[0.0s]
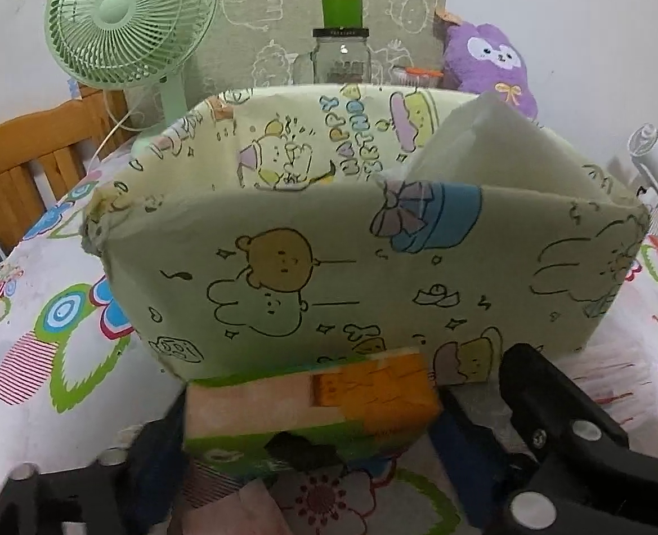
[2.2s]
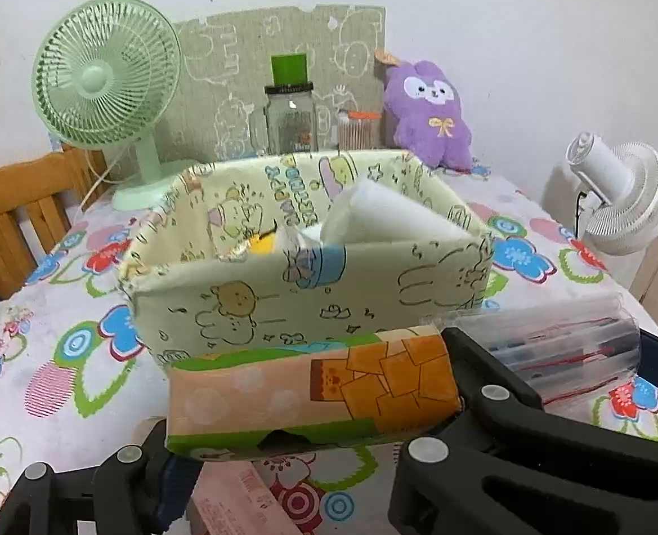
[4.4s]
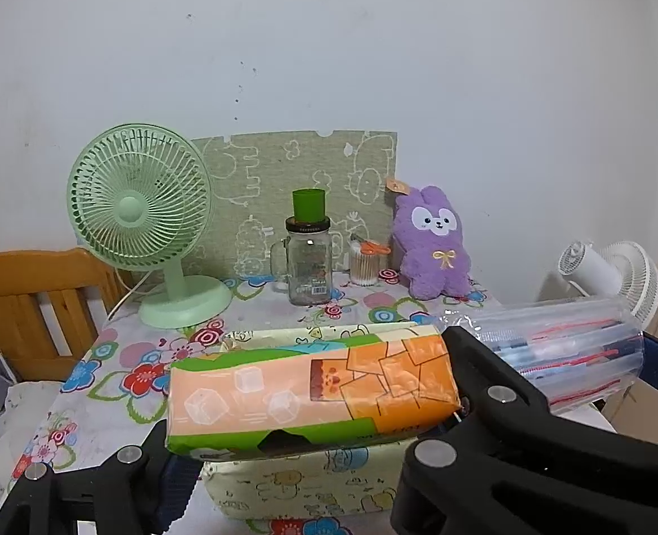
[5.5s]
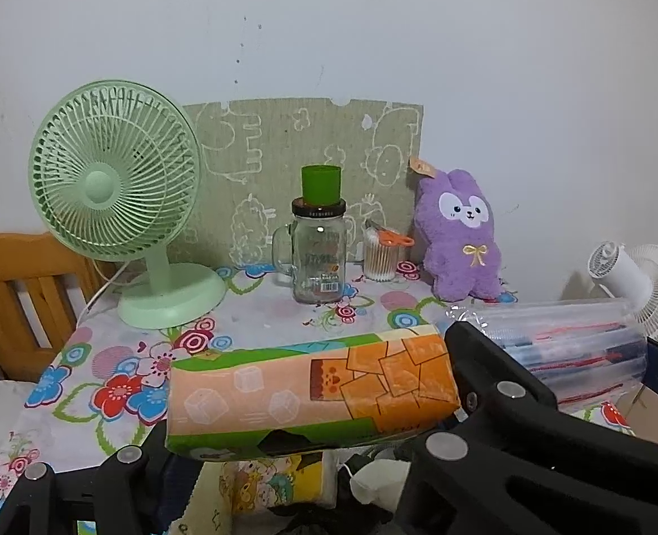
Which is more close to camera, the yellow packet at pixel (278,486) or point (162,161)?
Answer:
the yellow packet at pixel (278,486)
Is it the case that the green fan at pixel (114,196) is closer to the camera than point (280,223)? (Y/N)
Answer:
Y
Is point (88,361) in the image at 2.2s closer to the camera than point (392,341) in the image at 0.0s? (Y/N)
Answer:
N
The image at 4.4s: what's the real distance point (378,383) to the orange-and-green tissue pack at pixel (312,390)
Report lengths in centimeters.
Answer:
about 1.5 centimeters
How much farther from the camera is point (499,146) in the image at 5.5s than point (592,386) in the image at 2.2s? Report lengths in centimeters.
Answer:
45.3 centimeters
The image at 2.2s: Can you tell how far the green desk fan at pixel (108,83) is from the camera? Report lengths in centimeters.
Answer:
about 31.0 centimeters
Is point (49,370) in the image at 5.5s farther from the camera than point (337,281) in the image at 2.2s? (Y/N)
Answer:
Y
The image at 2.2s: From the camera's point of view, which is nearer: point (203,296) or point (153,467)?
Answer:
point (153,467)
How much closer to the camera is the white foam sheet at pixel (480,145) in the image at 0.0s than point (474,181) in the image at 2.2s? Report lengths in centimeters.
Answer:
39.5 centimeters
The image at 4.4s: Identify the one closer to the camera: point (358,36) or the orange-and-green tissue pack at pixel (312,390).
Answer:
the orange-and-green tissue pack at pixel (312,390)
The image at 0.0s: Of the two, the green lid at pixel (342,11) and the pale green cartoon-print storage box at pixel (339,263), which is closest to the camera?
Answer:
the pale green cartoon-print storage box
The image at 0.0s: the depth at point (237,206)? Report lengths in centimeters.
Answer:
about 8.0 centimeters
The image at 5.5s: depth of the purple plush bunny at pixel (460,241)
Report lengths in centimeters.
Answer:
about 48.8 centimeters
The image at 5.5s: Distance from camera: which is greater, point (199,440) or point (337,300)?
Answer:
point (337,300)
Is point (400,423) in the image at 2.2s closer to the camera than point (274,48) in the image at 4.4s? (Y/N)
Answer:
Y
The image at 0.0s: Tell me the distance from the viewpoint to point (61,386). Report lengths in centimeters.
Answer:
about 14.2 centimeters
